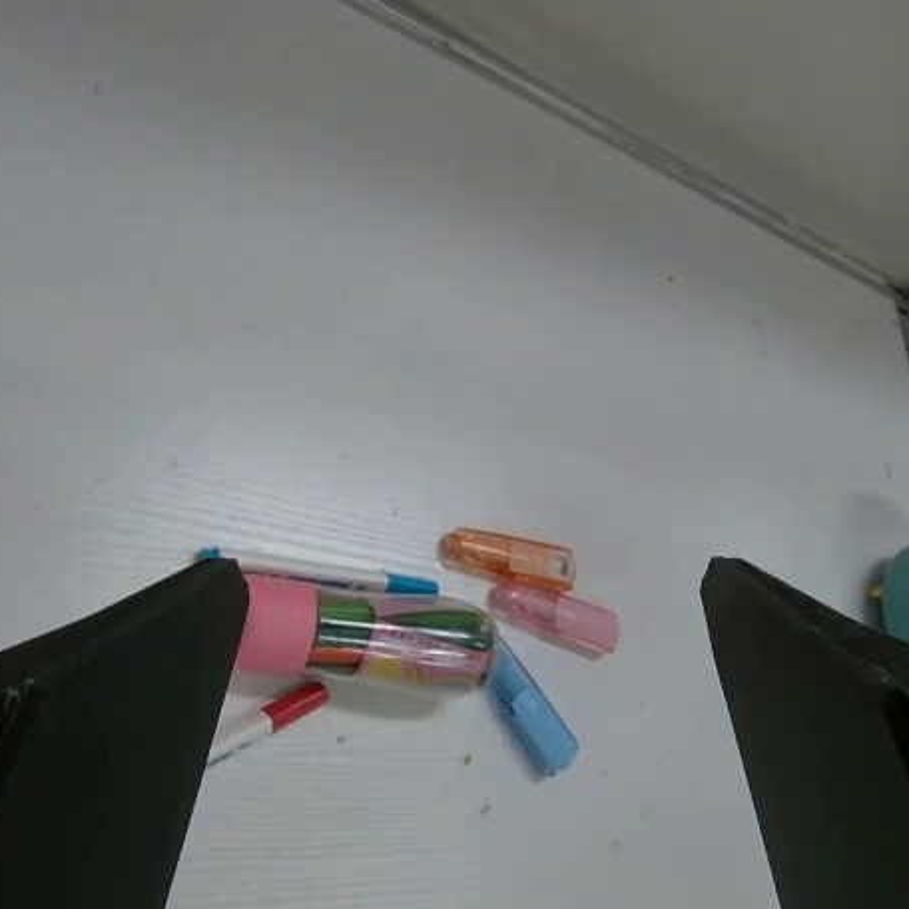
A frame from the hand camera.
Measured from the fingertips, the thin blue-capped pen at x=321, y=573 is 25.1 cm away.
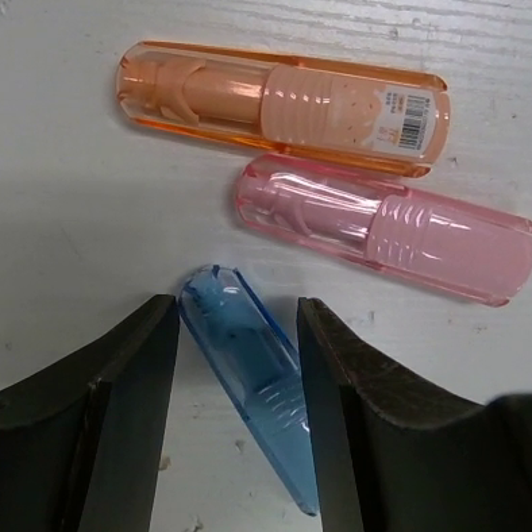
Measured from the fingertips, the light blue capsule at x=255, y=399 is 2.6 cm away.
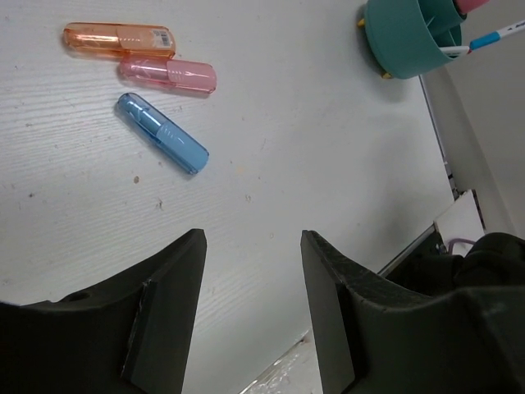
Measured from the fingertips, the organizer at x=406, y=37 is 42.7 cm away.
